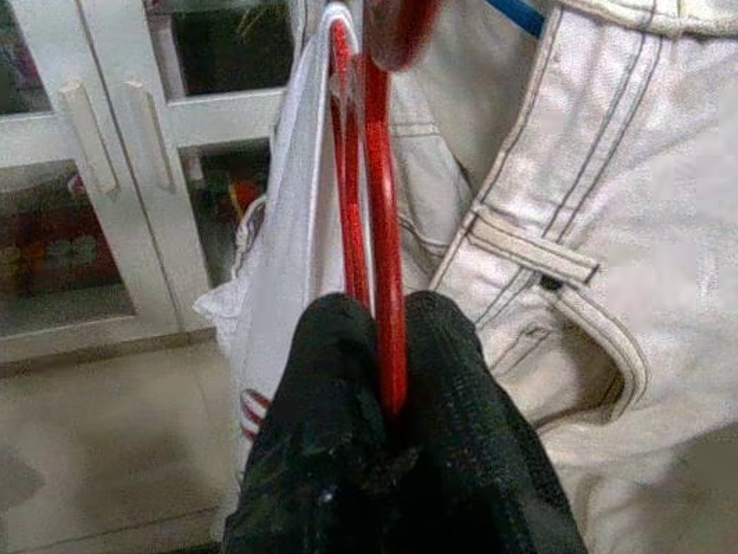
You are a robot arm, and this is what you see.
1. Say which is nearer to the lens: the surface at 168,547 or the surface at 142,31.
Looks like the surface at 142,31.
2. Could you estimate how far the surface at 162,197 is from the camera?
It's about 29.2 inches away.
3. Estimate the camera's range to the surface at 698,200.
It's about 6.8 inches away.
